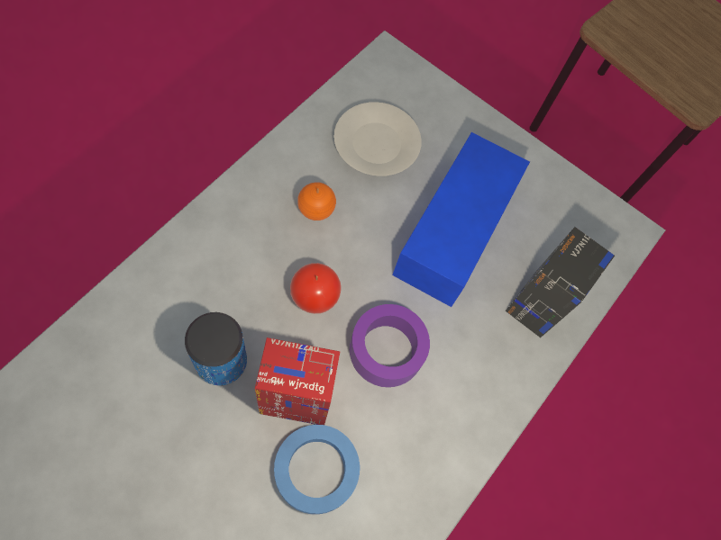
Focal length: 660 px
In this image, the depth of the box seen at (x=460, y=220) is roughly 99 cm.
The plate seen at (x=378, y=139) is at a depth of 113 cm.
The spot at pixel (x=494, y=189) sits 102 cm from the camera.
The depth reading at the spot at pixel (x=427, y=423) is 95 cm.
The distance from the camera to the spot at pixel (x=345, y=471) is 89 cm.
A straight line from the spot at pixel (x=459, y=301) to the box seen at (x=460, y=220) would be 13 cm long.
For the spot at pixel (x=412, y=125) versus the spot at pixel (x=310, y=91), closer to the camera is the spot at pixel (x=412, y=125).
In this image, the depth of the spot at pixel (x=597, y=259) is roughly 90 cm.
